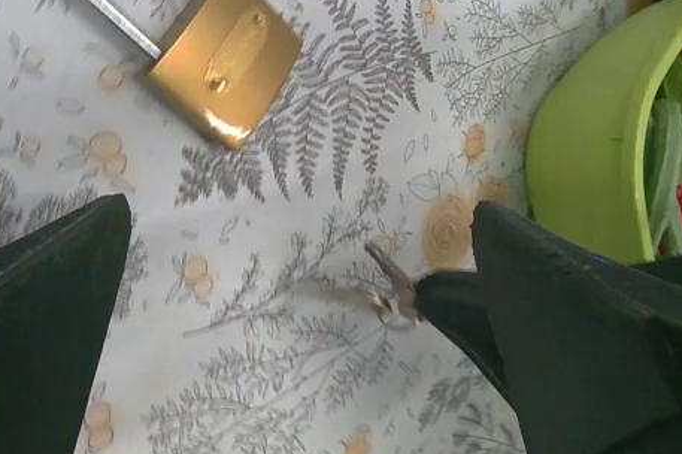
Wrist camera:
If you stood opposite the camera facing the lens, which side is the brass padlock on, left or right?
Right.
Was the camera aimed too far left to have the brass padlock centred?
No.
